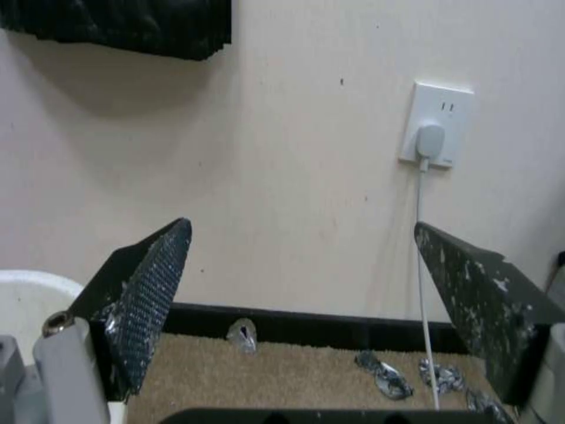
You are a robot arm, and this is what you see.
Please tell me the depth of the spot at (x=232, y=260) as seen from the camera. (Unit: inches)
20.3 inches.
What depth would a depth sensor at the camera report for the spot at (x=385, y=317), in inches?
22.1 inches.
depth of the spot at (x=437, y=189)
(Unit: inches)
18.0 inches.
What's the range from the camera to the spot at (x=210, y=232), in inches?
19.4 inches.
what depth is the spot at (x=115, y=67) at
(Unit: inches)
15.5 inches.
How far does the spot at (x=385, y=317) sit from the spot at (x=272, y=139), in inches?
13.5 inches.
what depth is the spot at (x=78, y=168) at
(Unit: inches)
17.7 inches.
